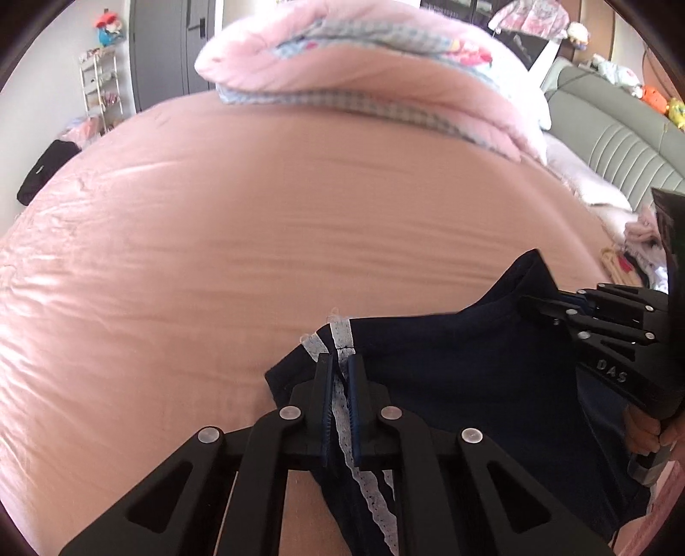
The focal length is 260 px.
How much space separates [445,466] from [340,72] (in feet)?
2.242

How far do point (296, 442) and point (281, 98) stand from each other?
68.3 cm

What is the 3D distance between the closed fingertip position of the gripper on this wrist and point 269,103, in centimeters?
64.1

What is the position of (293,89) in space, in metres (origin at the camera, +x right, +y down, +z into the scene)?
(-0.109, -0.485, 0.482)

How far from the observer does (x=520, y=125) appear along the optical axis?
498 millimetres

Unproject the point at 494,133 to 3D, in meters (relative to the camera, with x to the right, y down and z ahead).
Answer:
(0.402, -0.416, 0.504)

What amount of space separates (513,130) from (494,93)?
12.3cm

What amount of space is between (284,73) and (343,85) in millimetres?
149

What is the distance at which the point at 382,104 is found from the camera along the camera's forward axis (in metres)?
0.516

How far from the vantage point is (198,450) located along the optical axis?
2.22 inches

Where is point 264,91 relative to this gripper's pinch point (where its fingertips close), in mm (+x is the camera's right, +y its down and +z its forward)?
(-179, -518, 345)

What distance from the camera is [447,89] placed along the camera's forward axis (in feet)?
1.531

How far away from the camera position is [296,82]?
18.57 inches

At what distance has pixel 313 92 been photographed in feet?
1.610

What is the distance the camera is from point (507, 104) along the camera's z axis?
48.8 centimetres

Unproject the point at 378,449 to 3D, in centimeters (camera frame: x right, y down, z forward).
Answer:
(1.1, 4.4, 6.5)

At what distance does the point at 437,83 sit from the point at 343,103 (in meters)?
0.243

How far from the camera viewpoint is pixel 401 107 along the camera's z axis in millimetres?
513

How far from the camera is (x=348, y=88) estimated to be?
481 millimetres

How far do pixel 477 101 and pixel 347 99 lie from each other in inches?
13.42
